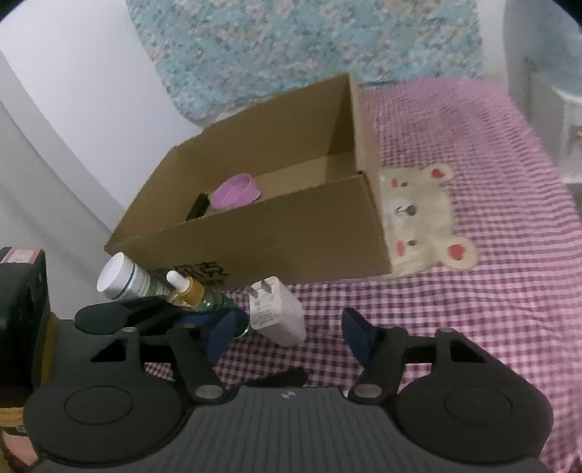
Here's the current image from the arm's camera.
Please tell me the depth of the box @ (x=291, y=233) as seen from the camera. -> About 19.9 cm.
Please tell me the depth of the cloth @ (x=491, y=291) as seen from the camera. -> About 17.6 cm.
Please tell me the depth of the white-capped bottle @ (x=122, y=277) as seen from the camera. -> About 23.4 cm.
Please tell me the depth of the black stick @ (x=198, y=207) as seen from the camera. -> About 41.9 cm.
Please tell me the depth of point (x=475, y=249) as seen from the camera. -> About 20.4 cm.
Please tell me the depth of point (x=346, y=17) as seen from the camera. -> About 62.2 cm.
